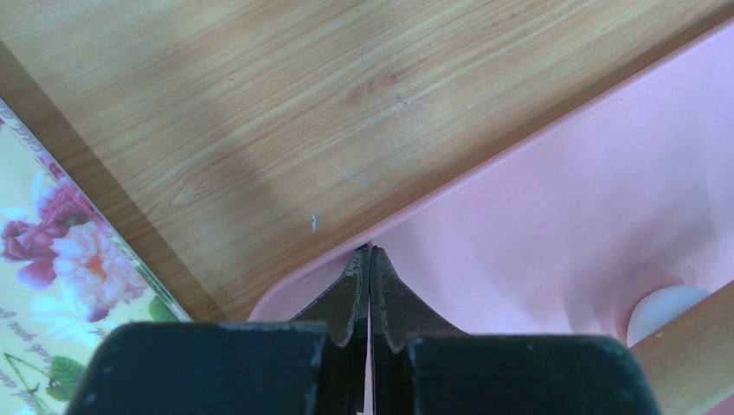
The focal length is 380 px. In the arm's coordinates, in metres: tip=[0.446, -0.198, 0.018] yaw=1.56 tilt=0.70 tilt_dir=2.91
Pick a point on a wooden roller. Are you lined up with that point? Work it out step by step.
Wooden roller: at (684, 354)
Where the gripper would land if lowered straight down: (368, 251)
Gap right in the picture ≈ 0.115 m
Gap up in the picture ≈ -0.033 m
Picture right, in the arm's axes = (cos(yaw), sin(yaw)) = (cos(1.56), sin(1.56)) = (0.011, 1.000)
Picture up, in the arm's axes = (-sin(yaw), cos(yaw)) = (-1.000, 0.011)
Move = gap right × picture right + gap up × picture up = 0.115 × (0.011, 1.000) + (-0.033) × (-1.000, 0.011) = (0.034, 0.115) m
Goal = tip + move = (0.446, -0.198) + (0.034, 0.115) = (0.480, -0.083) m
Length of the move = √(0.034² + 0.115²) = 0.120 m
Lined up (within 0.02 m)? 0.120 ≥ 0.02, so no
